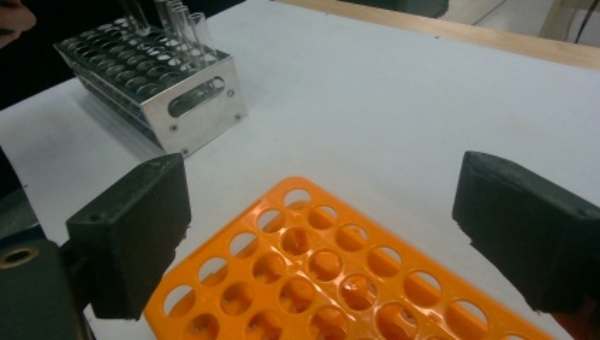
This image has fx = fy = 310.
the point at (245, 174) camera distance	28.9 centimetres.
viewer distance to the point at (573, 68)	33.9 centimetres.
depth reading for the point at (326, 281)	16.4 centimetres.
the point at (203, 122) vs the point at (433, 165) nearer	The point at (433, 165).
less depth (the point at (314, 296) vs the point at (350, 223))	The point at (314, 296).
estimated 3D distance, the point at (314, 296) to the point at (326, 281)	1.1 centimetres.
